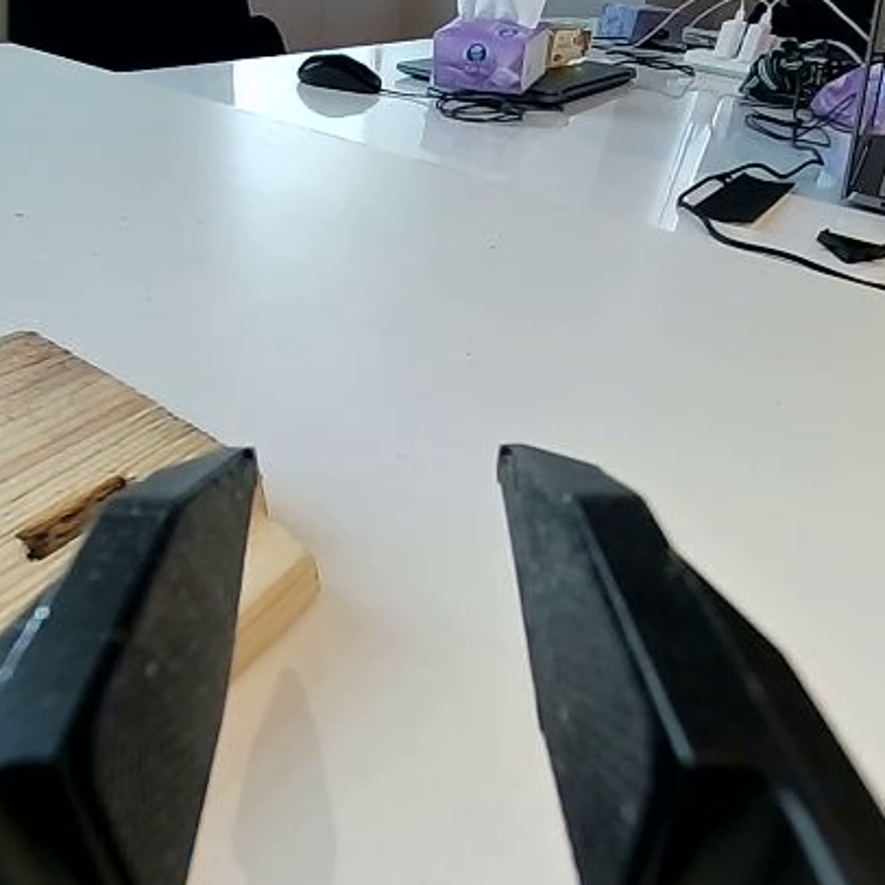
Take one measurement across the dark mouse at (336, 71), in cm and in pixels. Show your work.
Real size ~ 9.3 cm
Opposite edges: (302, 66), (379, 78)
Size in the image = sqrt((379 - 302)**2 + (78 - 66)**2) = 78 px
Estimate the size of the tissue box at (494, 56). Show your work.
Real size ~ 13.1 cm
Opposite edges: (435, 54), (546, 59)
Size in the image = sqrt((546 - 435)**2 + (59 - 54)**2) = 111 px
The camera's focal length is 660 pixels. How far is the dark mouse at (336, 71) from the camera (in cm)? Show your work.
Depth = focal length * real size / size in the image = 660 * 9.3 / 78 = 78.7 cm
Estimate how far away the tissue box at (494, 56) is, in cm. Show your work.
Depth = focal length * real size / size in the image = 660 * 13.1 / 111 = 77.9 cm
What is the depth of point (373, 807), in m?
0.156
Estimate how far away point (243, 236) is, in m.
0.415
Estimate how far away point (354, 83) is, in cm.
77.5
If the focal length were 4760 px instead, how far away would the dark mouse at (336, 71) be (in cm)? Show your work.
Depth = focal length * real size / size in the image = 4760 * 9.3 / 78 = 567.5 cm
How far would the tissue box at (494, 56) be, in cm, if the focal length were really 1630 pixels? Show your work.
Depth = focal length * real size / size in the image = 1630 * 13.1 / 111 = 192.4 cm
